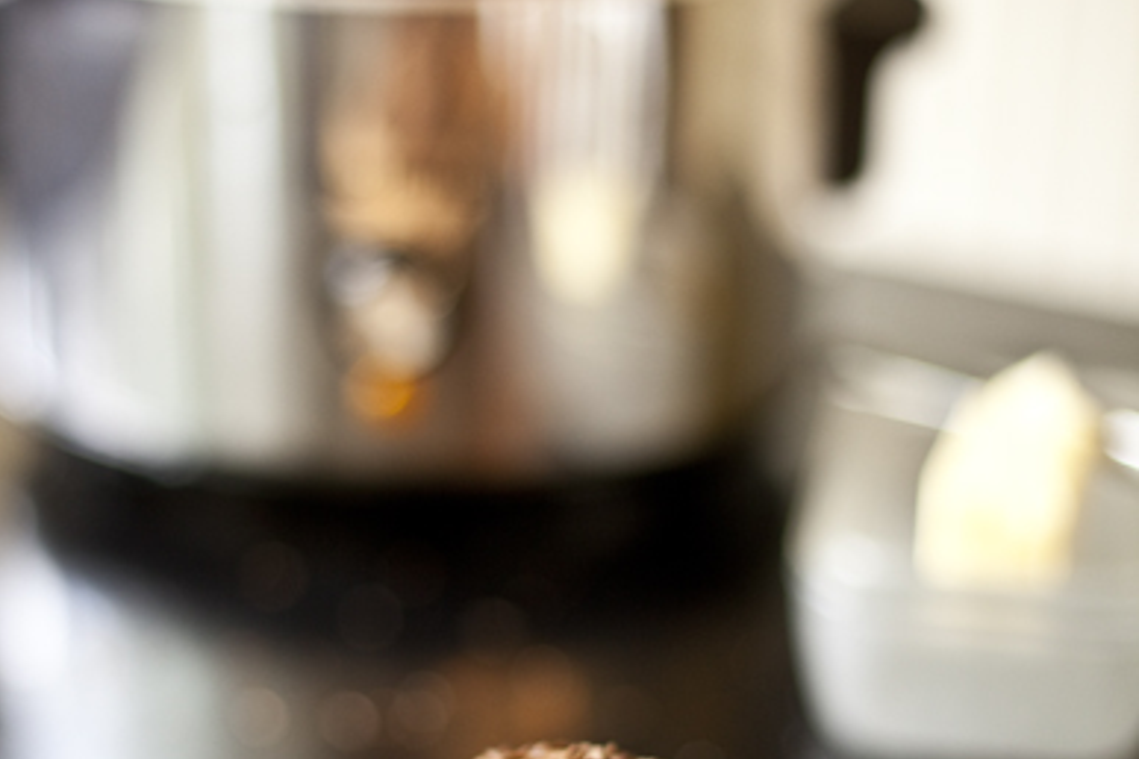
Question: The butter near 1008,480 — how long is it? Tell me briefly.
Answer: It comes to about 0.073 m.

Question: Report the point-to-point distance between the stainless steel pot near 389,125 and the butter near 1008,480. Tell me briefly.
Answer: It's about 0.221 m.

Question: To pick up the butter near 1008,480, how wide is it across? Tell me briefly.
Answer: I'd put it at 0.047 m.

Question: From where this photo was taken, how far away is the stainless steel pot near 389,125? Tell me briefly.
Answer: Somewhere near 0.952 m.

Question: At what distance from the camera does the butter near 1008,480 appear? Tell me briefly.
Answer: The depth is 0.905 m.

